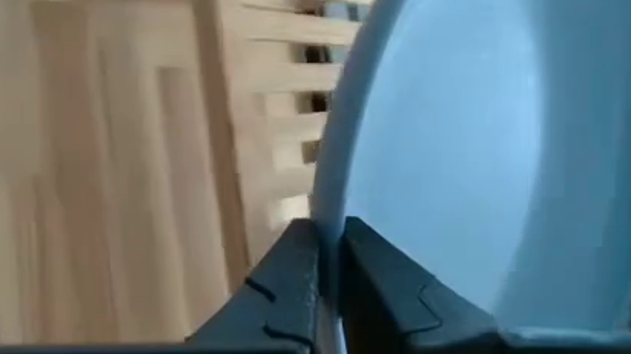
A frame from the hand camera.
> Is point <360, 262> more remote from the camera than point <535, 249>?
Nope
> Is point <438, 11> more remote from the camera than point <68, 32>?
Nope
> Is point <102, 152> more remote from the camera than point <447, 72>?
Yep
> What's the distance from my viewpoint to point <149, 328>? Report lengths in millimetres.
I'd estimate 373 mm.
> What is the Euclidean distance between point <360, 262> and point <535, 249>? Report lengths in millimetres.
approx 135 mm
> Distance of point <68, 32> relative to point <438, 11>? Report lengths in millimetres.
Approximately 288 mm.
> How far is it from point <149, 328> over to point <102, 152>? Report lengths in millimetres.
138 mm or so.
